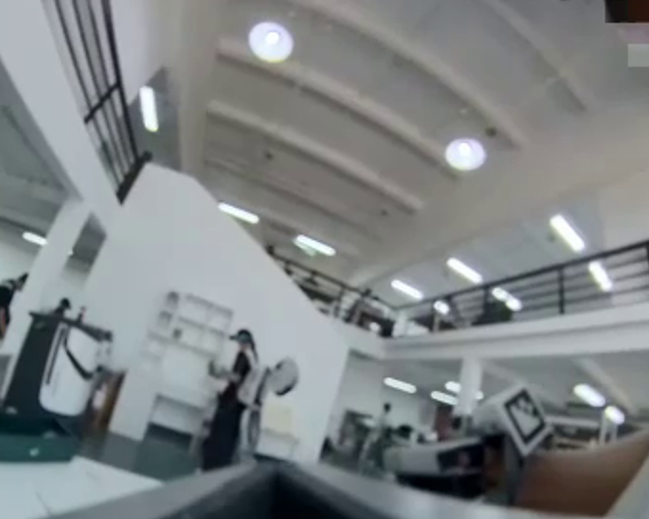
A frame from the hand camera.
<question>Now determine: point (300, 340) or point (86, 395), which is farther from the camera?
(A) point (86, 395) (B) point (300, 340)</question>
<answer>(B) point (300, 340)</answer>
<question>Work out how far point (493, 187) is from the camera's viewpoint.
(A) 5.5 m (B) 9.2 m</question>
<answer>(A) 5.5 m</answer>
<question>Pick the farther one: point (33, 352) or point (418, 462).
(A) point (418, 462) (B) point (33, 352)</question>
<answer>(B) point (33, 352)</answer>
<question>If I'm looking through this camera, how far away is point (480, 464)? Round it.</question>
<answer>0.2 m.</answer>
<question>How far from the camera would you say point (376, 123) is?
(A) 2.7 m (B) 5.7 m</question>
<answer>(B) 5.7 m</answer>
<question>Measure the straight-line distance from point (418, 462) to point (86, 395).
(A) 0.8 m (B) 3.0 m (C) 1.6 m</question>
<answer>(B) 3.0 m</answer>
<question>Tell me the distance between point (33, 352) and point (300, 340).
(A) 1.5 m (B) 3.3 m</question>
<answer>(B) 3.3 m</answer>
